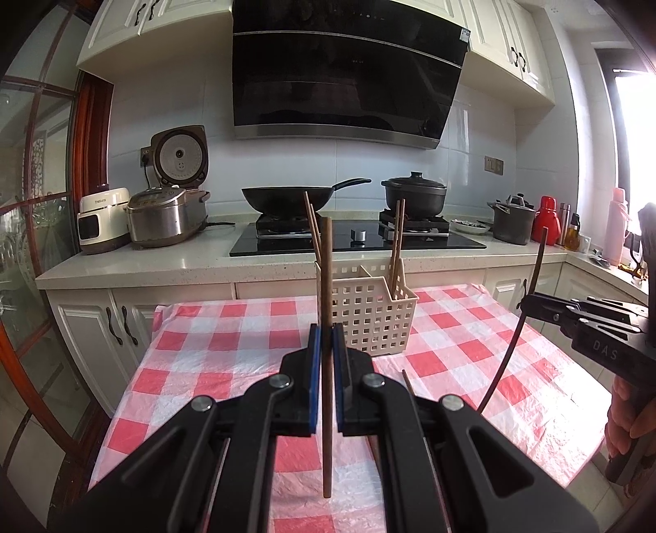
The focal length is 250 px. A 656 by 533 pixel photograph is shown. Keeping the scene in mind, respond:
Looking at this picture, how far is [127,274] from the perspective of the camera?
49.1 cm

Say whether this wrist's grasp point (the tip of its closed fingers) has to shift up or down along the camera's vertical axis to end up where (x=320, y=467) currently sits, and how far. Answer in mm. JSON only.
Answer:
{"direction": "down", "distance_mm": 182}

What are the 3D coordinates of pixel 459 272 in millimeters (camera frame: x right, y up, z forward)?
(387, -9, 672)

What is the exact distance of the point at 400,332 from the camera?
1.276 ft

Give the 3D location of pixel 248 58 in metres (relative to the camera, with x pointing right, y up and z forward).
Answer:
(-0.277, 0.748, 0.628)

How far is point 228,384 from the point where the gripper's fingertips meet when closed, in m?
0.282

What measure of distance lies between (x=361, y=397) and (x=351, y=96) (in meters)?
1.032

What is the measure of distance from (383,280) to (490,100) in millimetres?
1575

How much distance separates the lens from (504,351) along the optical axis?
380 mm

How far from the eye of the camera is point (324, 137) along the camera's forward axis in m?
1.010

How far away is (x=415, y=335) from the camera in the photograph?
1.508ft

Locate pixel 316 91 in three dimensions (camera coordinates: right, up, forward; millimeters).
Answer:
(-39, 674, 784)

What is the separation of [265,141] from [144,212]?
0.603m

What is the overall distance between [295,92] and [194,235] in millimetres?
658

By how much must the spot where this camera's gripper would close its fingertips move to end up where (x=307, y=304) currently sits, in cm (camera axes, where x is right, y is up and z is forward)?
(-4.6, -4.4, 45.0)

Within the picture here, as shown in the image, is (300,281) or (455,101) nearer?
(300,281)

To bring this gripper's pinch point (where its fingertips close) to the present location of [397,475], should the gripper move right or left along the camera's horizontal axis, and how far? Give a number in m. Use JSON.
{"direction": "right", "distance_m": 0.017}

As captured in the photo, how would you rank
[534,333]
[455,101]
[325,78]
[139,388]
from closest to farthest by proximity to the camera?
[139,388]
[534,333]
[325,78]
[455,101]

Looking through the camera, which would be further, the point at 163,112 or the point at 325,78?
the point at 163,112

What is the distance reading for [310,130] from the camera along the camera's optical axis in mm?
915

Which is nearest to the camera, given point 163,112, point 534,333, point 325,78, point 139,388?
point 139,388

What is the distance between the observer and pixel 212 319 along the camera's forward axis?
0.497 m

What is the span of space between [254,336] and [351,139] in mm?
960

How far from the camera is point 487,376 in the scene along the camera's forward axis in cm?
33.0

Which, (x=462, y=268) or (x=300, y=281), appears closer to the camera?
(x=300, y=281)

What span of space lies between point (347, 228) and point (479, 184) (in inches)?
37.26

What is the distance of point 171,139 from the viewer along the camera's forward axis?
78.1cm
